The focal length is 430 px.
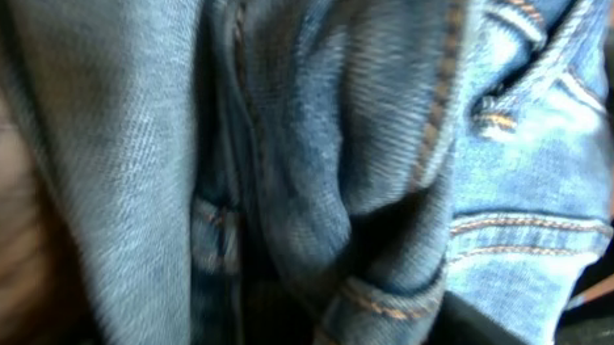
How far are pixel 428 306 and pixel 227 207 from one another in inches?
1.61

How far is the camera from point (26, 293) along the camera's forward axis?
0.079m

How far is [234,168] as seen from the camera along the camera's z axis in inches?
3.26

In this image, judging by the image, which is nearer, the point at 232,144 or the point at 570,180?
the point at 232,144

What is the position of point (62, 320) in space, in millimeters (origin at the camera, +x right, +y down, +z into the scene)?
(-50, 30, 85)

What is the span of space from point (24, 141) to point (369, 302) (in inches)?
2.57

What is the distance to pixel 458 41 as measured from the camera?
63 millimetres

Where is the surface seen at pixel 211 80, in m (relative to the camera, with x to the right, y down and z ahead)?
(-0.018, -0.018, 0.081)

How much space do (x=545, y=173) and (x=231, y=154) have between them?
8.9 centimetres

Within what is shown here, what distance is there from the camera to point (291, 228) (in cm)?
7.7

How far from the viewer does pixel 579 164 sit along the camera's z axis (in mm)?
124

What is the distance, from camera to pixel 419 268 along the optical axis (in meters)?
0.072

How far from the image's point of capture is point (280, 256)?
3.16 inches

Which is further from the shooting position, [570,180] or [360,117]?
[570,180]

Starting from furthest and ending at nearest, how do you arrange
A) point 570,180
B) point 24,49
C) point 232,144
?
point 570,180 > point 232,144 > point 24,49

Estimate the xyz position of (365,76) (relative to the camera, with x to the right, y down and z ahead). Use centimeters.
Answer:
(0.9, -1.5, 6.6)

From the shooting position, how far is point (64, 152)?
65 mm

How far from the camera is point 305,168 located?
0.073 m

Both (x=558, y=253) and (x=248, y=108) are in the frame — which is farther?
(x=558, y=253)

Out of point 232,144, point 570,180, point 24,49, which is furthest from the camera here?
point 570,180

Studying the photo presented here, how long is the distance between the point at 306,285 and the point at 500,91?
2.64 inches

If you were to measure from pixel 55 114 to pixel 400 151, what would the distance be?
0.054 metres
